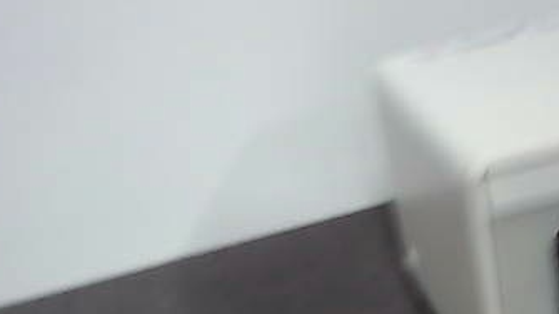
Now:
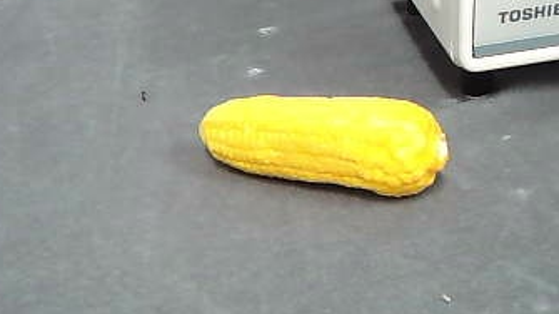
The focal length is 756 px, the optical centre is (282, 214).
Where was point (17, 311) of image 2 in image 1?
out of view
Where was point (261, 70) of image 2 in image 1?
out of view
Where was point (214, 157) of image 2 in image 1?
out of view
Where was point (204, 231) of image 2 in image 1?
out of view
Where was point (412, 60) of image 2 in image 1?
out of view
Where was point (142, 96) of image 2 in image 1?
out of view
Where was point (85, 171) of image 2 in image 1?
out of view
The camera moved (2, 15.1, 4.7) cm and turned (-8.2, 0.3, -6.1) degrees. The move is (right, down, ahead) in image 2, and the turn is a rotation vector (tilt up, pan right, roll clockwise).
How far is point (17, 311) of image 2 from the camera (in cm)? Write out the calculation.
In image 1: out of view, so can't triangulate
Estimated depth ≈ 32.7 cm
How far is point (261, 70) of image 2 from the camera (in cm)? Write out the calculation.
In image 1: out of view, so can't triangulate
Estimated depth ≈ 51.0 cm
